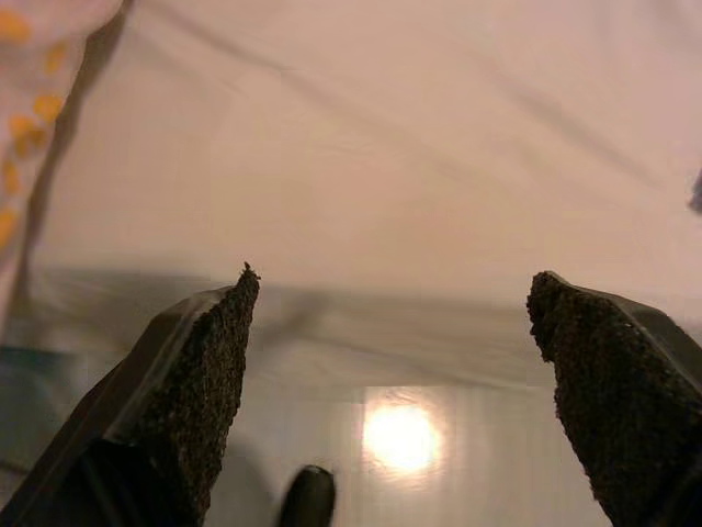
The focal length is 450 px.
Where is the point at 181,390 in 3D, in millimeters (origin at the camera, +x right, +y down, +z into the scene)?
(-26, 20, 66)

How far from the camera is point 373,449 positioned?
2.087 feet

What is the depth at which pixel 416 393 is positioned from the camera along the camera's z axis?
2.171 ft

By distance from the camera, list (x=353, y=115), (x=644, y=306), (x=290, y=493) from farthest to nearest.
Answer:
(x=290, y=493), (x=353, y=115), (x=644, y=306)

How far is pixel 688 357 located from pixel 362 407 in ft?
2.029

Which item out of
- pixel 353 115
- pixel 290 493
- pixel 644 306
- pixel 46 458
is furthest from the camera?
pixel 290 493

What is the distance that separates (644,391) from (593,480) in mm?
22

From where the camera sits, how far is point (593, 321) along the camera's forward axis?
8.2cm

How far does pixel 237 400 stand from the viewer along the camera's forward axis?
0.098 meters

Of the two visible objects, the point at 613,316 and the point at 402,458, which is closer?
the point at 613,316

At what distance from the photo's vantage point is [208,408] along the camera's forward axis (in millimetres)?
78

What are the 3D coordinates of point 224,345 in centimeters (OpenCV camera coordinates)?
(-2.5, 1.7, 8.7)

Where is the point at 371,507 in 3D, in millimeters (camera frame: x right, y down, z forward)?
(29, 349, 615)

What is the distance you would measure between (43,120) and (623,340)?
261 millimetres

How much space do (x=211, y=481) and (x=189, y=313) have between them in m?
0.031

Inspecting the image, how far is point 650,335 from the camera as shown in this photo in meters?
0.072

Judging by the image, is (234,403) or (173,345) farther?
(234,403)

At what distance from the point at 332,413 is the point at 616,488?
1.989 ft

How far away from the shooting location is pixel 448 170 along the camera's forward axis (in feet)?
0.825

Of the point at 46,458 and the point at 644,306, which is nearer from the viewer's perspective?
the point at 46,458

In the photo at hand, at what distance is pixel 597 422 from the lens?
0.263 ft

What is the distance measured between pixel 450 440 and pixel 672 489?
2.096 ft

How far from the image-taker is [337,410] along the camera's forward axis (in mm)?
647
